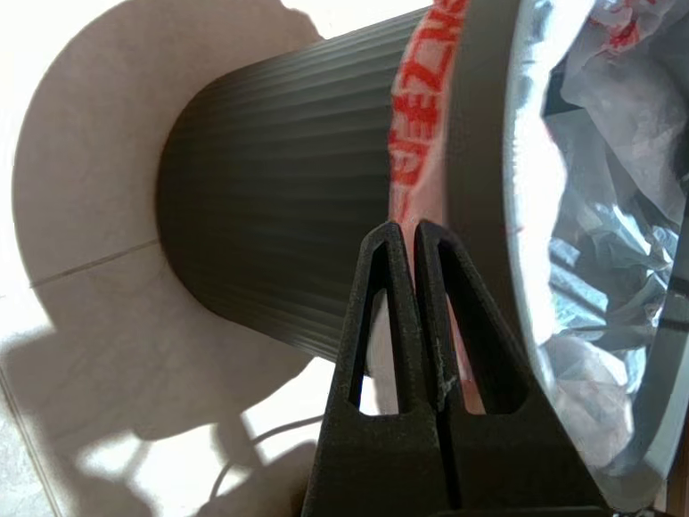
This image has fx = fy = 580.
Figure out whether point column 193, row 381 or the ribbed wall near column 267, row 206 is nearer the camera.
The ribbed wall near column 267, row 206
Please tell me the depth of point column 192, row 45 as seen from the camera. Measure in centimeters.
40 centimeters
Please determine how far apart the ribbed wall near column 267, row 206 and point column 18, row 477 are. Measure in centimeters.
23 centimeters
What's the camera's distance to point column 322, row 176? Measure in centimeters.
26 centimeters
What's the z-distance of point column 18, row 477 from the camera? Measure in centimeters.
35 centimeters
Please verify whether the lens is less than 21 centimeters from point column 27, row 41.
No
